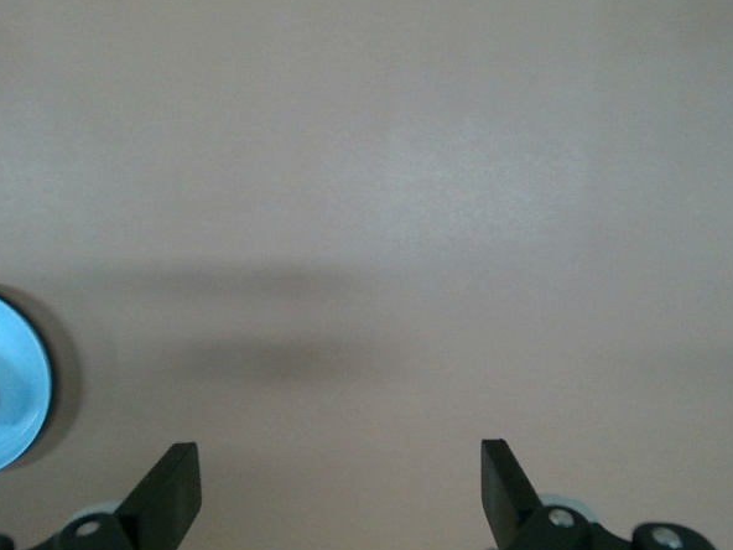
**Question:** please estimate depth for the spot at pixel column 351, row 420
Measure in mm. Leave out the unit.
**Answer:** 497

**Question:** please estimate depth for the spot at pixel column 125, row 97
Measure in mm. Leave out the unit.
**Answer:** 466

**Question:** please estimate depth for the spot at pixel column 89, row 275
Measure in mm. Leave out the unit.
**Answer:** 485

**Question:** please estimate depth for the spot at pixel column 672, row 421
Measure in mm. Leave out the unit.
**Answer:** 493

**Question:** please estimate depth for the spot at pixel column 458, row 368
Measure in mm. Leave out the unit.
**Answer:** 490

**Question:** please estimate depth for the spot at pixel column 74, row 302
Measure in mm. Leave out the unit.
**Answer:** 488

